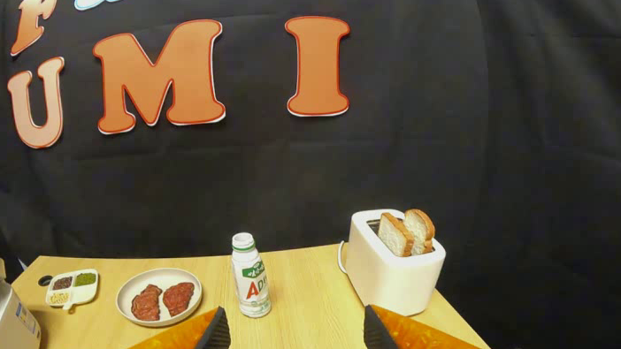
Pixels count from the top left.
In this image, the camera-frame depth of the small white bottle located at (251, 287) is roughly 0.417 m.
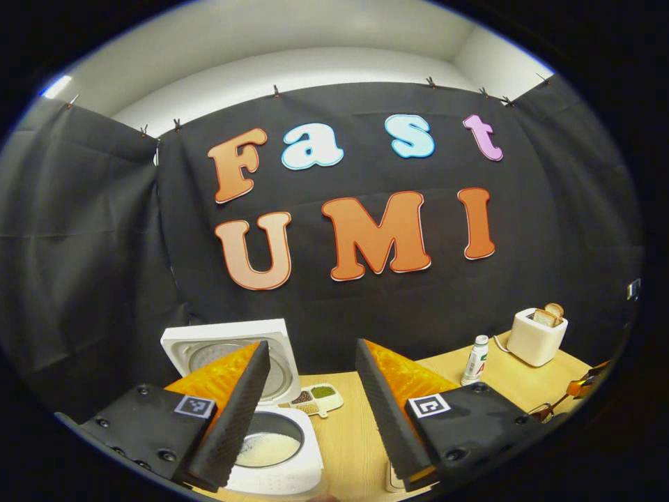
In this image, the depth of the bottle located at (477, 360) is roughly 0.442 m.
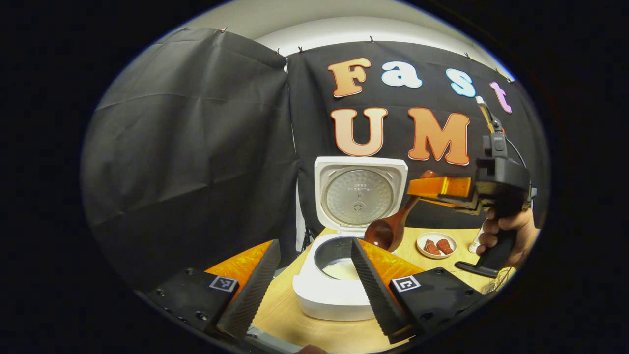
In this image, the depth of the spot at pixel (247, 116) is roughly 0.682 m.
